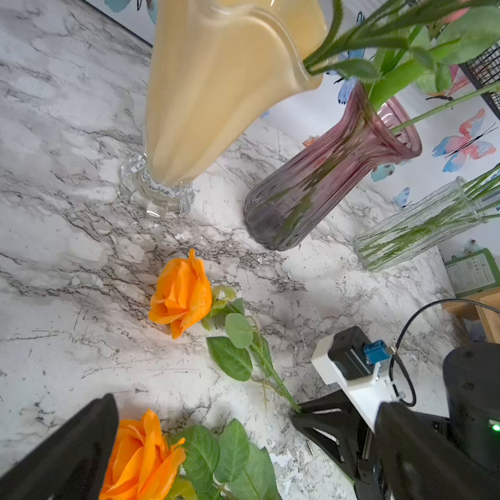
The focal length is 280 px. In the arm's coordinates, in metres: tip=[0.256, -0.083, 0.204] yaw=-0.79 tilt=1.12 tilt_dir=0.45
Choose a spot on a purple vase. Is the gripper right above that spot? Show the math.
Purple vase: at (296, 196)
Going straight down, the gripper lands at: (131, 426)
Gap right in the image: about 0.135 m
Gap up in the image: about 0.229 m
Image right, in the arm's axes = (cos(yaw), sin(yaw)) = (cos(-0.79), sin(-0.79)) = (0.704, -0.710)
Image up, in the arm's axes = (-sin(yaw), cos(yaw)) = (0.710, 0.704)
Move = gap right * image right + gap up * image up = 0.135 * (0.704, -0.710) + 0.229 * (0.710, 0.704) = (0.258, 0.065) m
New position = tip + move = (0.256, -0.083) + (0.258, 0.065) = (0.514, -0.018) m
Distance to move = sqrt(0.258^2 + 0.065^2) = 0.266 m
Lined up (within 0.02 m)? 0.266 >= 0.02, so no
